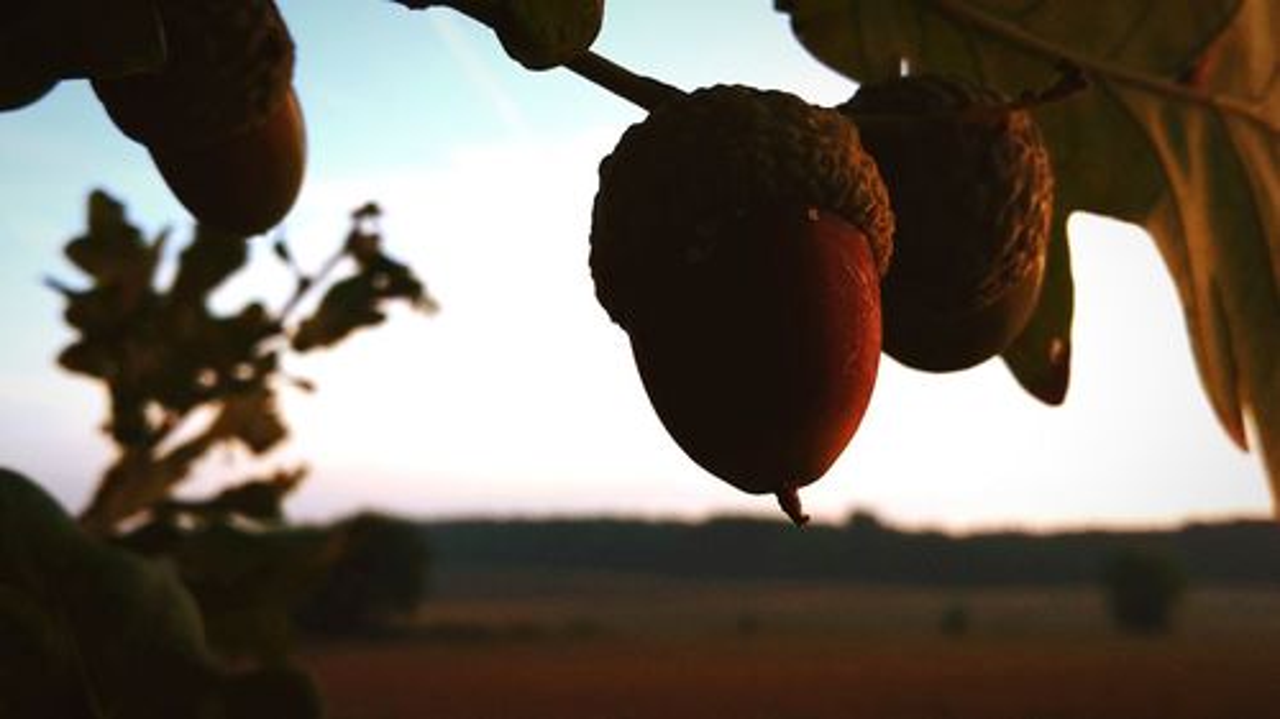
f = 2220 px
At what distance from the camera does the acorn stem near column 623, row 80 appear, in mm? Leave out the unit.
146
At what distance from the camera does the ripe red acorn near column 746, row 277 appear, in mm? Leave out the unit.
145
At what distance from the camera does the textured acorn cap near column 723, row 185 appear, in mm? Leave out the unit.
148
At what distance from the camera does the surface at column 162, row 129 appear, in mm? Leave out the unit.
152
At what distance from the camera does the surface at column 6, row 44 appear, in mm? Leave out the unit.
135
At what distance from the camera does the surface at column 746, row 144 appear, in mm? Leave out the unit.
148
